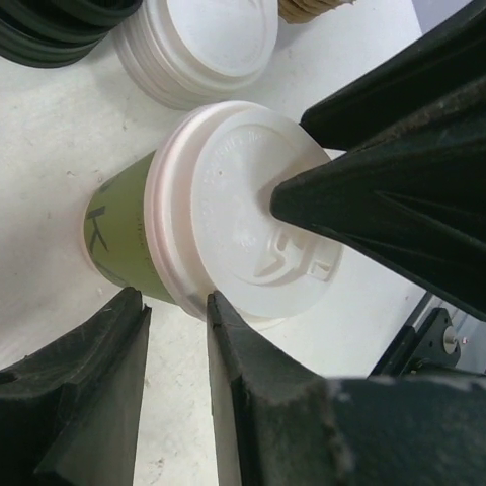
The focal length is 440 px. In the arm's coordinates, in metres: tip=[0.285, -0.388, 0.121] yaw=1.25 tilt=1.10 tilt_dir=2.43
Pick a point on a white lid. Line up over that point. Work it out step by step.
White lid: at (225, 248)
Spot straight below the gripper: (174, 298)
Gap right in the image ~ 0.013 m
Gap up in the image ~ 0.017 m
Image right, in the arm's axes = (cos(yaw), sin(yaw)) = (cos(1.25), sin(1.25)) = (0.315, 0.949)
Image up, in the arm's axes = (-sin(yaw), cos(yaw)) = (-0.949, 0.315)
Move = gap right * image right + gap up * image up = 0.013 * (0.315, 0.949) + 0.017 * (-0.949, 0.315) = (-0.012, 0.018) m
New position = tip + move = (0.285, -0.388) + (-0.012, 0.018) = (0.273, -0.370) m
Length of the move = sqrt((-0.012)**2 + 0.018**2) = 0.022 m
Lined up already (within 0.02 m)? 0.022 >= 0.02, so no
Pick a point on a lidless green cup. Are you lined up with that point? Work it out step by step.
Lidless green cup: at (114, 235)
Spot straight below the gripper: (174, 298)
Gap right in the image ~ 0.000 m
Gap up in the image ~ 0.025 m
Image right, in the arm's axes = (cos(yaw), sin(yaw)) = (cos(1.25), sin(1.25)) = (0.315, 0.949)
Image up, in the arm's axes = (-sin(yaw), cos(yaw)) = (-0.949, 0.315)
Move = gap right * image right + gap up * image up = 0.000 * (0.315, 0.949) + 0.025 * (-0.949, 0.315) = (-0.024, 0.008) m
New position = tip + move = (0.285, -0.388) + (-0.024, 0.008) = (0.261, -0.380) m
Length of the move = sqrt((-0.024)**2 + 0.008**2) = 0.025 m
Lined up (within 0.02 m)? 0.025 >= 0.02, so no
